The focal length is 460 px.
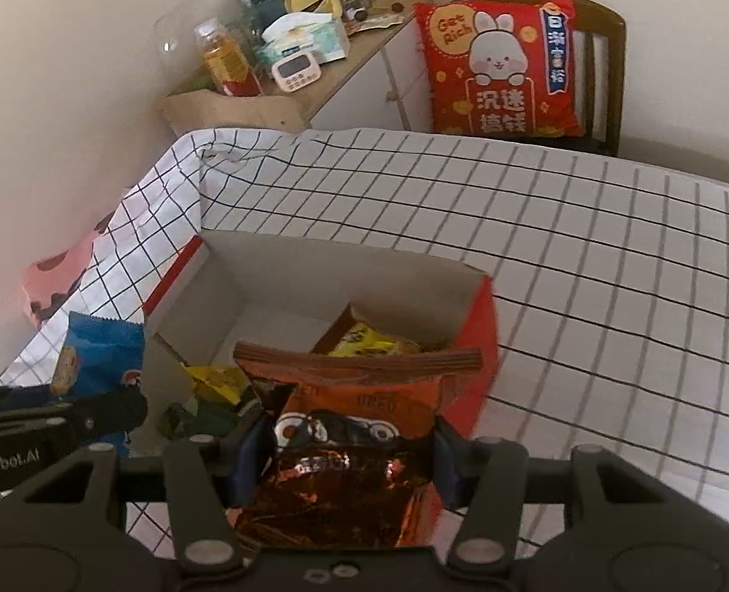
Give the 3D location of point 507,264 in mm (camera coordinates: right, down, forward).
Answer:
(136, -31, 422)

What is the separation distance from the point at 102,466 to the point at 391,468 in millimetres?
71

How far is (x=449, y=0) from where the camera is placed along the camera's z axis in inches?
37.10

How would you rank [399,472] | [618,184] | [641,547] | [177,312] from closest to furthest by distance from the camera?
[641,547] < [399,472] < [177,312] < [618,184]

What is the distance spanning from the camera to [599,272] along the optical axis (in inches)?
15.16

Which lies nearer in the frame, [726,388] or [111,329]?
[111,329]

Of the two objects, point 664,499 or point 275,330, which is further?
point 275,330

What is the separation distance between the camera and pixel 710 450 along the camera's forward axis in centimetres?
25.7

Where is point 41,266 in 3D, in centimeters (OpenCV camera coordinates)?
(-54.9, -5.6, 64.2)

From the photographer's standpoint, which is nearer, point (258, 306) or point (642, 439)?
point (642, 439)

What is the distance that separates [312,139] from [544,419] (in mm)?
527

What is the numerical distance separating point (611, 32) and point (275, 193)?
0.772 m

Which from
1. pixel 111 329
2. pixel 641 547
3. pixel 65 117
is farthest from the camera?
pixel 65 117

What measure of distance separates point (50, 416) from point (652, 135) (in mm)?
1250

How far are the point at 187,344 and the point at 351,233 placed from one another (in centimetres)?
21.4

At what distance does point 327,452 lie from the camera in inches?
4.47

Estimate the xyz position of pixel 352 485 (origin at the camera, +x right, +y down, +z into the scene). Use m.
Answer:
(-0.003, 0.048, 0.111)

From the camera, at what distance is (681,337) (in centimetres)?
32.0

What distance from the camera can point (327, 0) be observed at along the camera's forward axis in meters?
0.877

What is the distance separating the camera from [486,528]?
62mm

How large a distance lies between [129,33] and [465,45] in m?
0.688

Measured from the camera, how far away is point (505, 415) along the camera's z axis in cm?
33.3

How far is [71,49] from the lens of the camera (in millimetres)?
598
